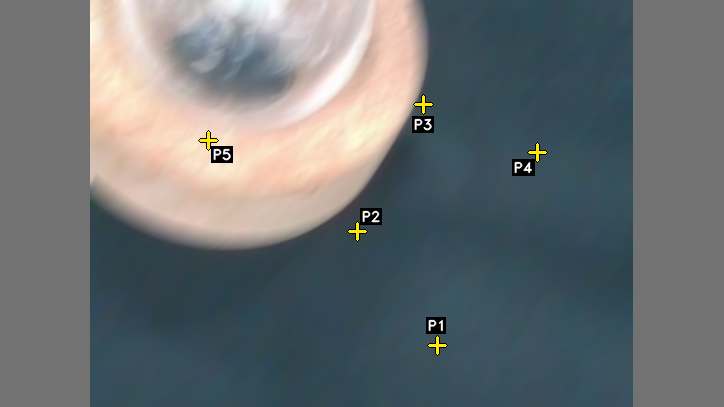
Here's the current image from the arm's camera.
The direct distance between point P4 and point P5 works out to 91 millimeters.
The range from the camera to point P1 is 243 millimeters.
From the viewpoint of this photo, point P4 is 271 millimeters away.
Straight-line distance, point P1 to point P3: 62 millimeters.
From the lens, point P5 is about 217 millimeters away.
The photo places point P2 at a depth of 249 millimeters.
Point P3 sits 268 millimeters from the camera.
